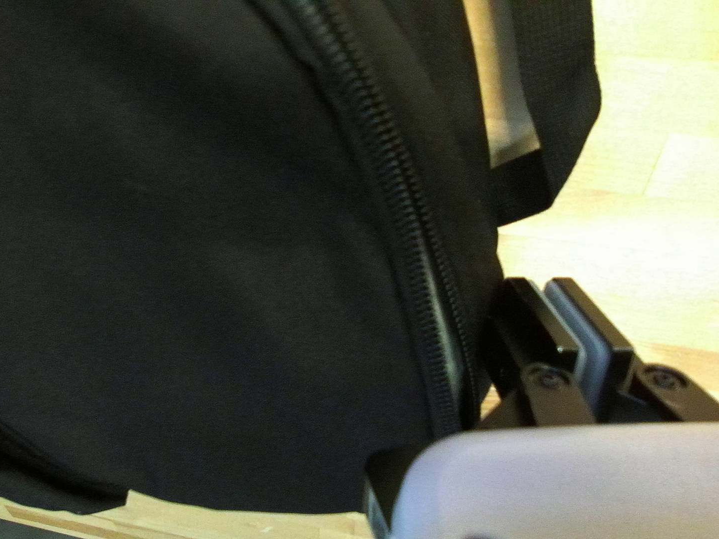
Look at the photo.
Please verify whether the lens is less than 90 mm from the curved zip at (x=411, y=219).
No.
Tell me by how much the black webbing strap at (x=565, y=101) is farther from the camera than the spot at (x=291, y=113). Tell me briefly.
72 mm farther.
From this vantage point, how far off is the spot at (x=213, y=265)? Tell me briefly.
About 162 mm.
